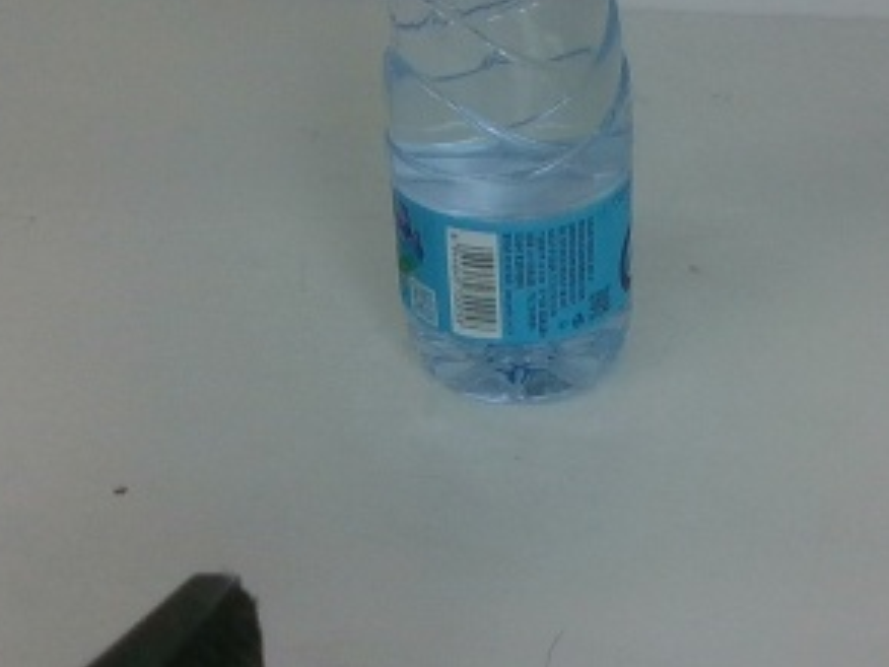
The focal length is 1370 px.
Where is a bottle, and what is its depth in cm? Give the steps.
Position in the image: (500, 59)
Edges: (388, 83), (625, 69)
Apparent size = sqrt((625 - 388)^2 + (83 - 69)^2) = 237 px
Physical size ≈ 6.0 cm
Distance from the camera = focal length * physical size / apparent size = 1370 * 6.0 / 237 = 34.7 cm
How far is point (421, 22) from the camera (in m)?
0.34
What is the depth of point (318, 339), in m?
0.42
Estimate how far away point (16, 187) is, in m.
0.51
